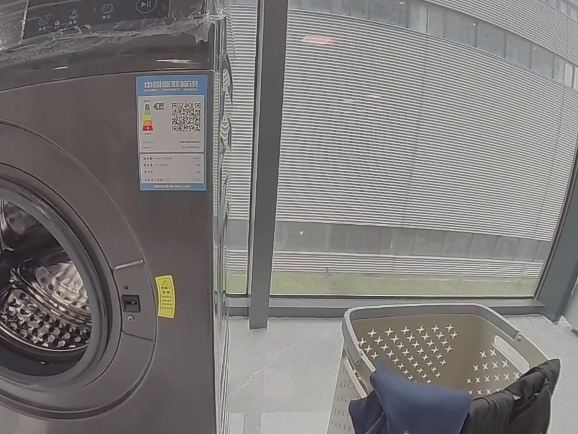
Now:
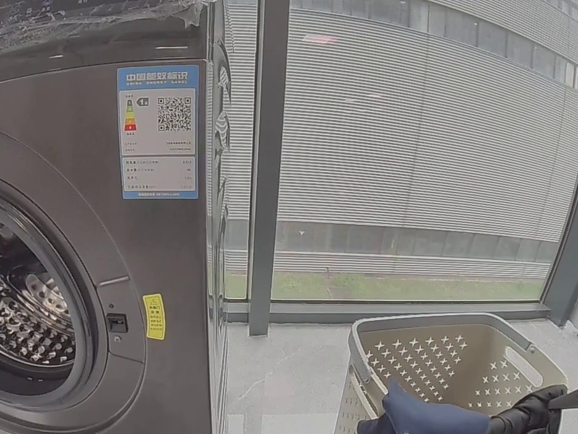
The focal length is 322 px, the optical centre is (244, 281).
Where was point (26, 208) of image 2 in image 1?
[49, 198]
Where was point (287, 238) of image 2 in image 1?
[286, 238]
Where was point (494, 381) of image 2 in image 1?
[484, 369]
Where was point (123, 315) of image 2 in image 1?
[137, 296]
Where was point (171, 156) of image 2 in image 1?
[183, 153]
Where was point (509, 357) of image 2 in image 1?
[498, 346]
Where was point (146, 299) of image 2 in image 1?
[159, 281]
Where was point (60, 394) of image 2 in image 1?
[73, 374]
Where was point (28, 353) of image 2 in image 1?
[38, 342]
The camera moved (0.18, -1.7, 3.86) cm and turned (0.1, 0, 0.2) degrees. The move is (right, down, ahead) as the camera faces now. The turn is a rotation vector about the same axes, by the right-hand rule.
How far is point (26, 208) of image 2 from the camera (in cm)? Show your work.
In image 1: (49, 198)
Lens distortion: too large to triangulate
Depth by eye: about 28.1 cm
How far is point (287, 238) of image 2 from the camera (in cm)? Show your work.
In image 1: (286, 238)
Lens distortion: small
Without the rotation = (286, 238) rotated by (-0.1, 0, -0.2) degrees = (286, 238)
Disparity in x = 286 - 287 = -1 px, too small to triangulate
Depth by eye: about 112.7 cm
